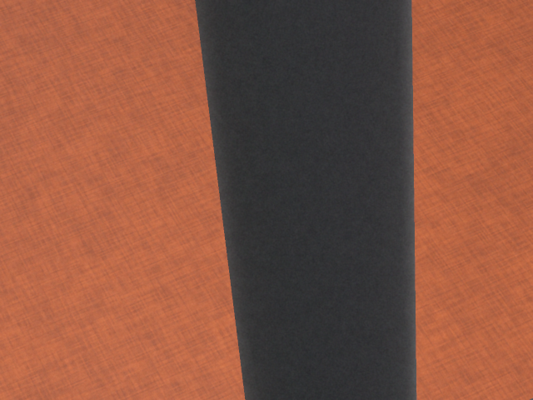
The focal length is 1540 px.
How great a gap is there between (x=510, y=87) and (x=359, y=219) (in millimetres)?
1700

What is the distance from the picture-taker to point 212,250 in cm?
208.8

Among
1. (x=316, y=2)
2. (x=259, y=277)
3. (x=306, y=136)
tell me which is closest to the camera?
(x=316, y=2)

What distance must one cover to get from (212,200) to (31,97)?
333 millimetres

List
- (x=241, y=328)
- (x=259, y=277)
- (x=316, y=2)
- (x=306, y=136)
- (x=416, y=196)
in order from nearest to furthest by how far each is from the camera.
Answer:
1. (x=316, y=2)
2. (x=306, y=136)
3. (x=259, y=277)
4. (x=241, y=328)
5. (x=416, y=196)

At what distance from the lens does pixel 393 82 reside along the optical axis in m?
0.582

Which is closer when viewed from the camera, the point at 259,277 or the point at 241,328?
the point at 259,277

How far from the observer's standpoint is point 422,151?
2.197 metres

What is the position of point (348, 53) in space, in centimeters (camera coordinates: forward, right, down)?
(55.8, 3.0, -5.3)

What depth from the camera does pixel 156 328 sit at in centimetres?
200.8

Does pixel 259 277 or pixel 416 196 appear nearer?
pixel 259 277

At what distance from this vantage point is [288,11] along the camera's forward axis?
54.2 centimetres

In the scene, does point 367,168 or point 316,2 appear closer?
point 316,2

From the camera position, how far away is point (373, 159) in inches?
23.52

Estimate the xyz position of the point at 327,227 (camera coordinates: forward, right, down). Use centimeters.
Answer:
(61.1, 2.4, 1.1)

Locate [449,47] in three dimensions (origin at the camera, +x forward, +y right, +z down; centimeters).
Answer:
(232.6, 27.6, -23.1)

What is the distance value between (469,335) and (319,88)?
4.828 ft

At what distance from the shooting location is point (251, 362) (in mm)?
691

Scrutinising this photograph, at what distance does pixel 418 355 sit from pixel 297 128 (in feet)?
4.701

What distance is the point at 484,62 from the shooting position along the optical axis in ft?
7.562

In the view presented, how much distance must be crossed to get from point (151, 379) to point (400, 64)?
4.655 feet

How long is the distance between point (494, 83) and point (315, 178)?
5.651 ft

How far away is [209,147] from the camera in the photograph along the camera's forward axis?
2.203 metres
